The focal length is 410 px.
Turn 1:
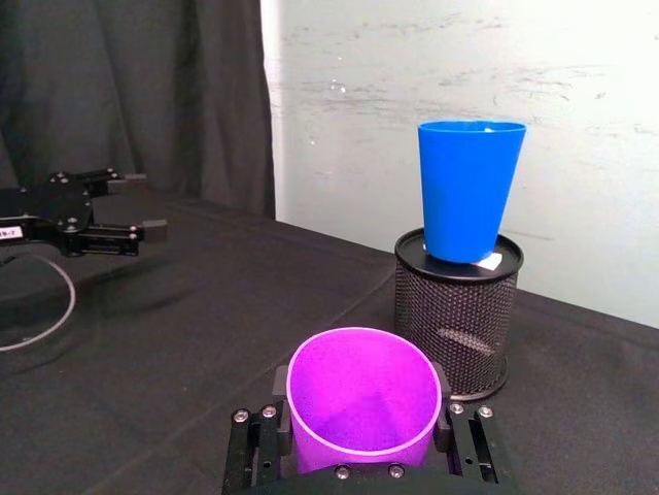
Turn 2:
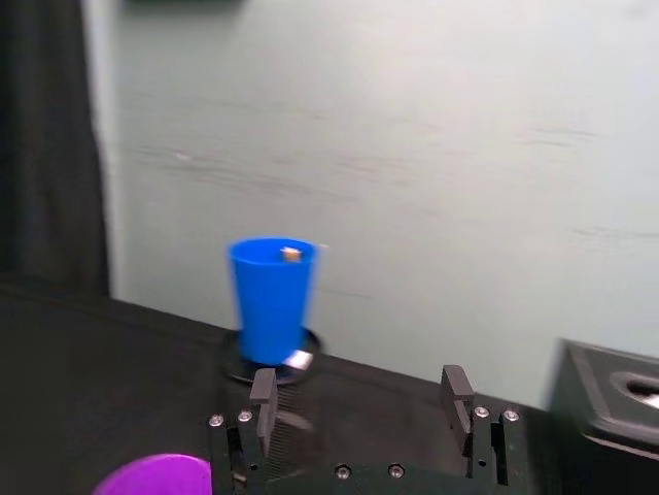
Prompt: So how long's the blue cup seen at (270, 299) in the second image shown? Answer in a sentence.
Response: Lengthwise, the blue cup seen at (270, 299) in the second image shown comes in at around 96 millimetres.

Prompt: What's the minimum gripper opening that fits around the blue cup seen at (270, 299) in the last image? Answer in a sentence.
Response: The blue cup seen at (270, 299) in the last image is approximately 52 millimetres in width.

